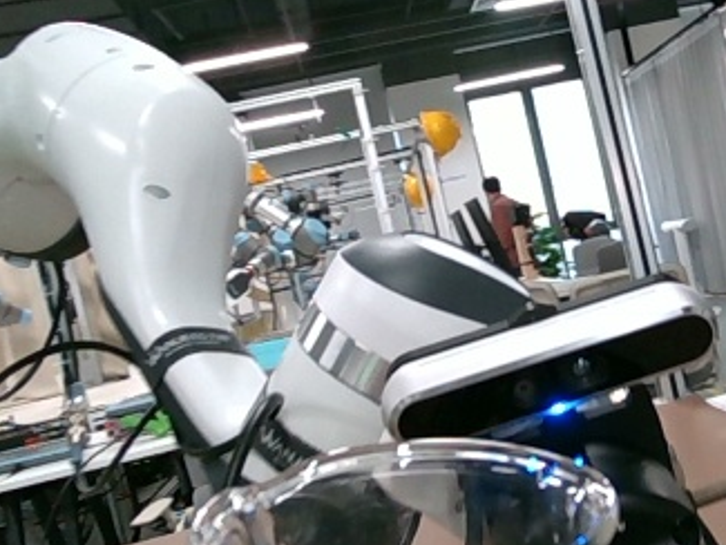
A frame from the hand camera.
How far apart are pixel (588, 16) and pixel (664, 309) in real space, point to point, in cm?
Around 124.5 centimeters.
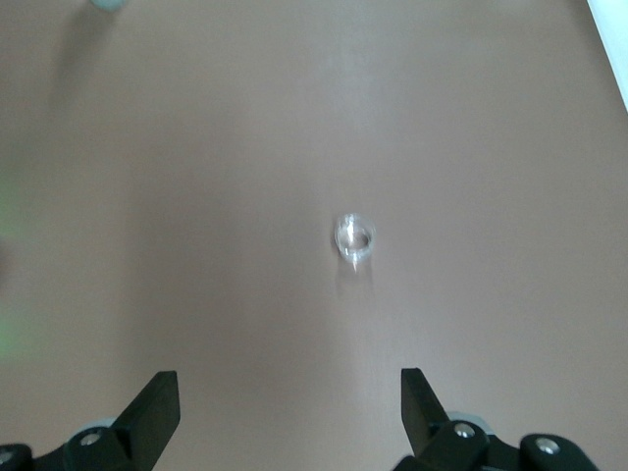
How far apart are pixel (86, 144) and pixel (55, 409) in real space, point to point, in cm?
Around 39.8 centimeters.
